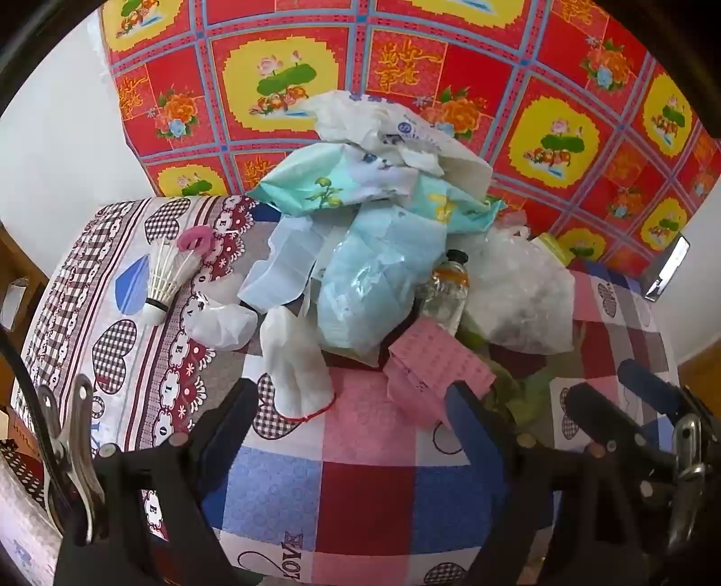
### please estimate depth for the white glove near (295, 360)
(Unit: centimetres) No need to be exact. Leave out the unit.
20

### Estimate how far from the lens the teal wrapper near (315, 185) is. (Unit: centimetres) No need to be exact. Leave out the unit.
18

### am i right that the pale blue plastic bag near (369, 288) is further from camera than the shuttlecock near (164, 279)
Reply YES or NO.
NO

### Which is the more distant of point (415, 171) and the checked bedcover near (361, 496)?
checked bedcover near (361, 496)

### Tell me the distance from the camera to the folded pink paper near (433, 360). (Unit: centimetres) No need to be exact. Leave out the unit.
20

